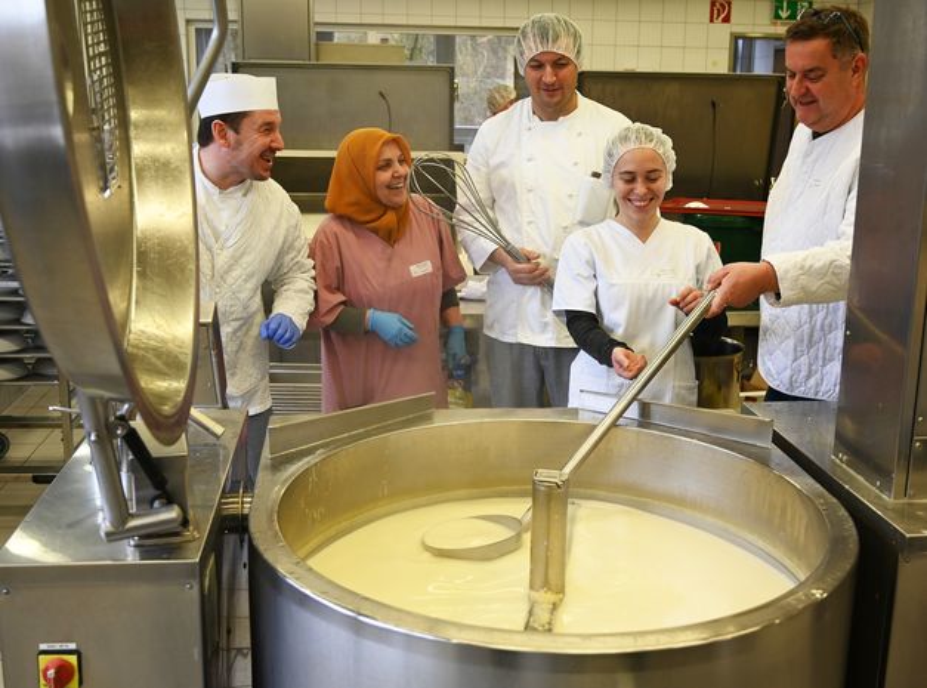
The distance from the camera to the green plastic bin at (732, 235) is sixteen feet.
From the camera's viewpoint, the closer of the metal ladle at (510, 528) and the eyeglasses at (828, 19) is the metal ladle.
